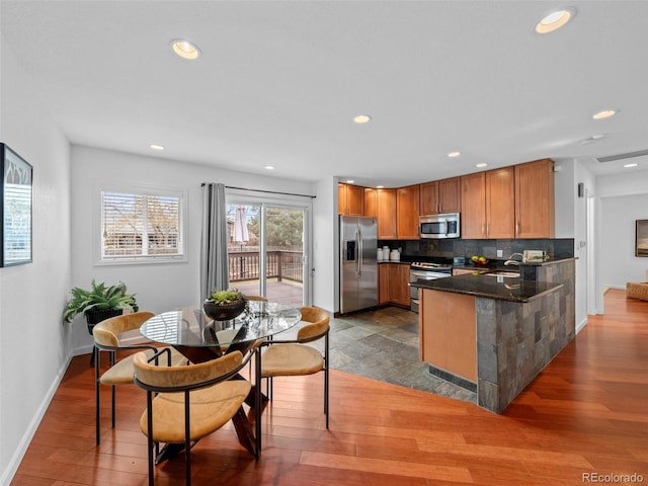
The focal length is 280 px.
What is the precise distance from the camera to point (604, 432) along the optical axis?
6.40 feet

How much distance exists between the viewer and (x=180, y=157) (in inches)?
144

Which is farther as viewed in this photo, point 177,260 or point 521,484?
point 177,260

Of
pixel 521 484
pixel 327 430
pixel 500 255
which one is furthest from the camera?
pixel 500 255

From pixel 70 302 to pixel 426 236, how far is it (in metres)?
5.25

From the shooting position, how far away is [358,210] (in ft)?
18.1

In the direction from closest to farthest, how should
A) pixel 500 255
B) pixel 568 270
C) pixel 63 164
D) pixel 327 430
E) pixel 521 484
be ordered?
pixel 521 484, pixel 327 430, pixel 63 164, pixel 568 270, pixel 500 255

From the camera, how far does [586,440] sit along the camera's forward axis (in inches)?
73.8

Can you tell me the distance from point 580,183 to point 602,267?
15.6 ft

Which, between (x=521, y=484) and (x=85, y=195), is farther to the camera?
(x=85, y=195)

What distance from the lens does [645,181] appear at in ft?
15.5

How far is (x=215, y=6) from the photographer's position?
132cm

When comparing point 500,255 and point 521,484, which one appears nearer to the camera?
point 521,484

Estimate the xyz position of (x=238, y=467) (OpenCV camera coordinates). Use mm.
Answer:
(-511, 1340, 1677)

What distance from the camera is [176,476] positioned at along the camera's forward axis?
1625mm

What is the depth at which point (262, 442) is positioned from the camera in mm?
1886

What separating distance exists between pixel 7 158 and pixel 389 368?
10.9 feet

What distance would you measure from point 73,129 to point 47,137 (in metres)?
0.50

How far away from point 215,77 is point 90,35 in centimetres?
65

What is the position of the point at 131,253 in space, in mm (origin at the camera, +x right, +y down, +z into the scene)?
(-2460, 136, 3578)

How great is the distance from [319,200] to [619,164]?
15.5 ft

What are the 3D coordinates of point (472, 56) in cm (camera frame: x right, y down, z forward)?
(88, -111, 167)

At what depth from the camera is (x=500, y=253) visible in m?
4.82
